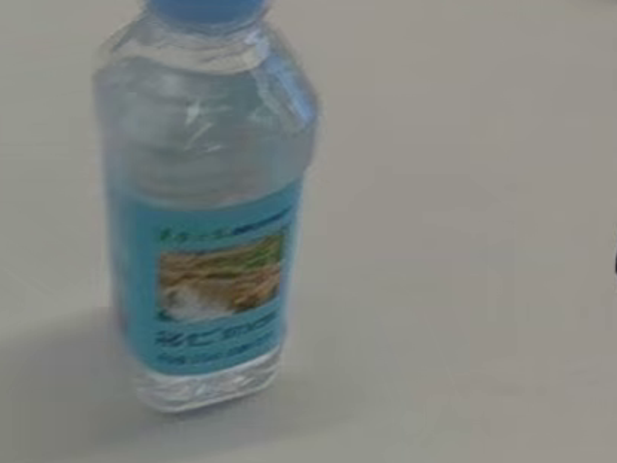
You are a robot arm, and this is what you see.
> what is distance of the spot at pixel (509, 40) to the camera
51.3 centimetres.
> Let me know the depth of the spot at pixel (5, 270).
37.8 centimetres.
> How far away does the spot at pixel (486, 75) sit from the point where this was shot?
49.2 centimetres.
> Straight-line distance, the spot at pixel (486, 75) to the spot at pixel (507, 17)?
5.1 centimetres.
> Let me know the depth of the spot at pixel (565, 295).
39.9 centimetres.
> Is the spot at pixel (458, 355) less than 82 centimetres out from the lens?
Yes.
